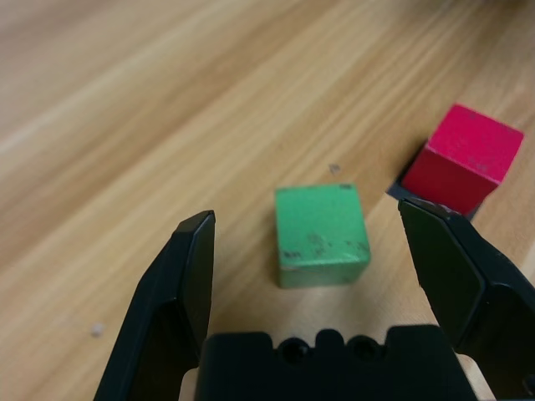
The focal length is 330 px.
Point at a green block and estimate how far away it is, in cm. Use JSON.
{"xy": [322, 235], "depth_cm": 14.5}
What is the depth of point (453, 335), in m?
0.09
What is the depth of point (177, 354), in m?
0.08
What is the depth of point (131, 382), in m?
0.06
